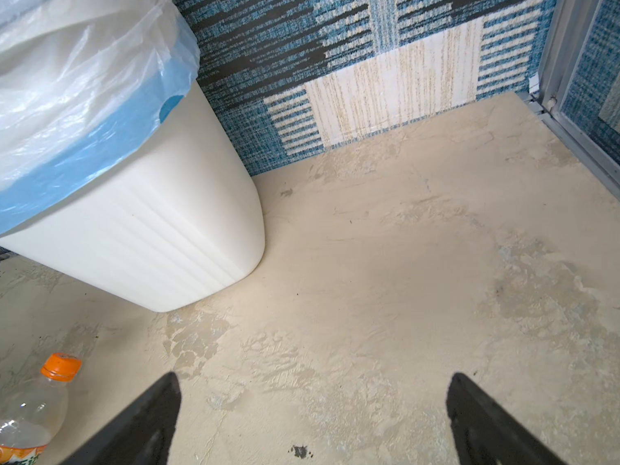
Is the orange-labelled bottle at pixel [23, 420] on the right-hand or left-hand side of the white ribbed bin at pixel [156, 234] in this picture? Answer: left
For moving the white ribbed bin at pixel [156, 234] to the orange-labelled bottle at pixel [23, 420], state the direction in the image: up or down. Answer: down
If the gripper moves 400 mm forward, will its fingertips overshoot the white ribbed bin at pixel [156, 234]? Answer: yes
